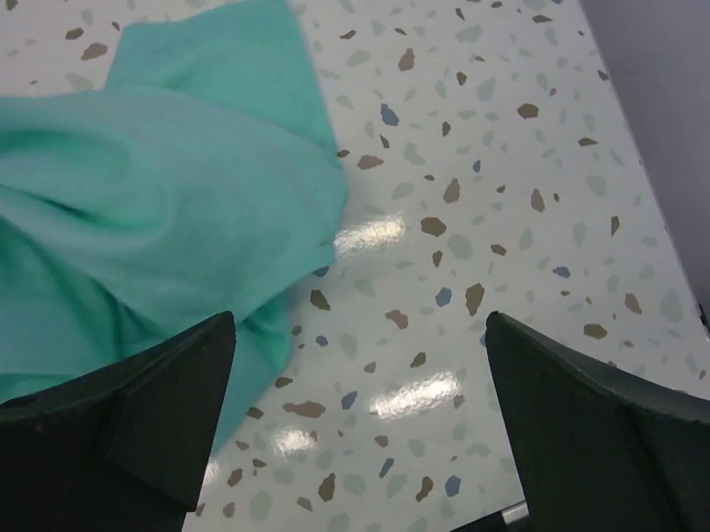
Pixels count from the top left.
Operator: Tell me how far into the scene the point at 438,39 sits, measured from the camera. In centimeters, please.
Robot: Looks like 37.4 centimeters.
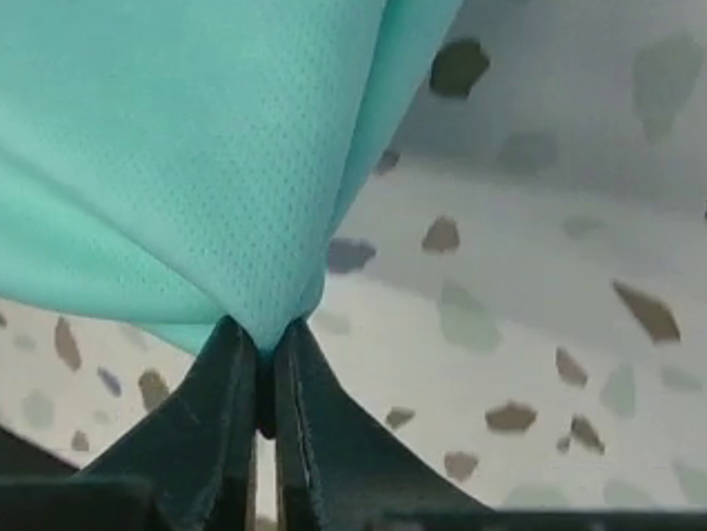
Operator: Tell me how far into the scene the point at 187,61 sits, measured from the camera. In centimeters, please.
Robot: Looks like 15.8 centimeters.
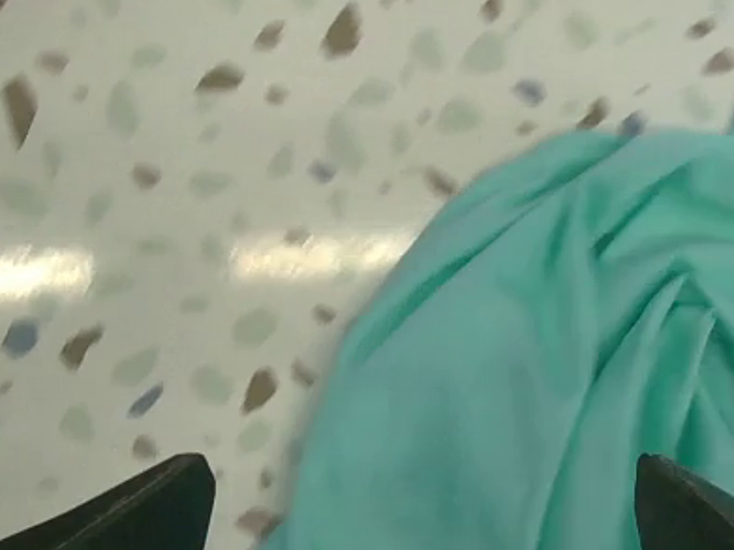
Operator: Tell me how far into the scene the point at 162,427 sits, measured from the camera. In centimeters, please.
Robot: Looks like 31.5 centimeters.
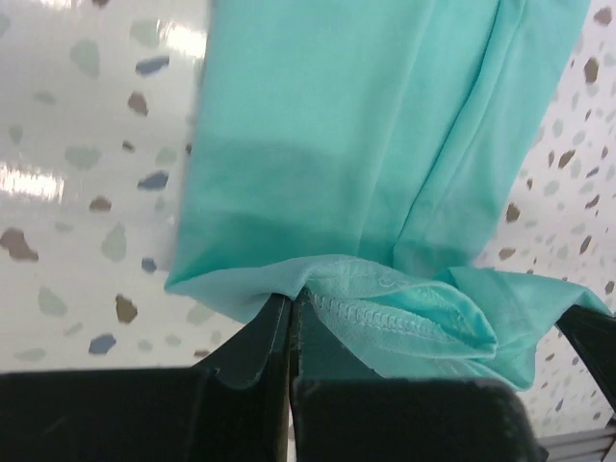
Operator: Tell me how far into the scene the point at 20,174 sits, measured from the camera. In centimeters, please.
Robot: Looks like 17.5 centimeters.
